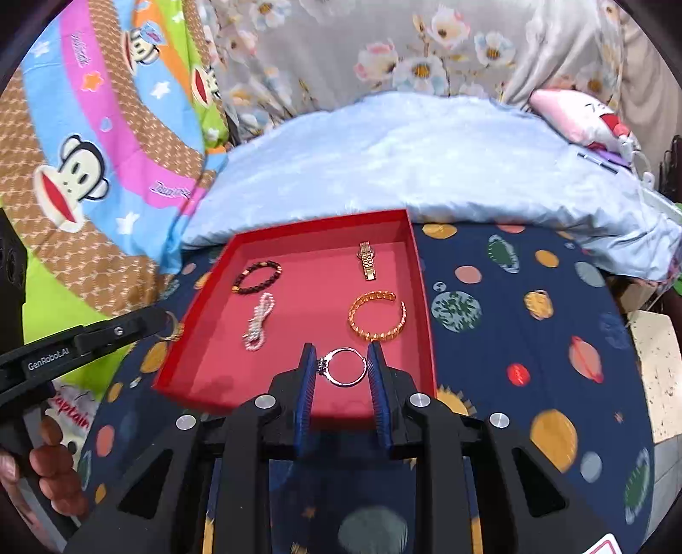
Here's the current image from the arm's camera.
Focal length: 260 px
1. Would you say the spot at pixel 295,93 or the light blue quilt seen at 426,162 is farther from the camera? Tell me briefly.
the spot at pixel 295,93
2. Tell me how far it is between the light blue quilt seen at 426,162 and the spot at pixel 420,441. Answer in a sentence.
That's roughly 47.9 centimeters.
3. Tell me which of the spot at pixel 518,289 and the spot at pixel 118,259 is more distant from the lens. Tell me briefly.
the spot at pixel 118,259
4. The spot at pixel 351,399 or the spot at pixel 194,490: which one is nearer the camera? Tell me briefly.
Should be the spot at pixel 194,490.
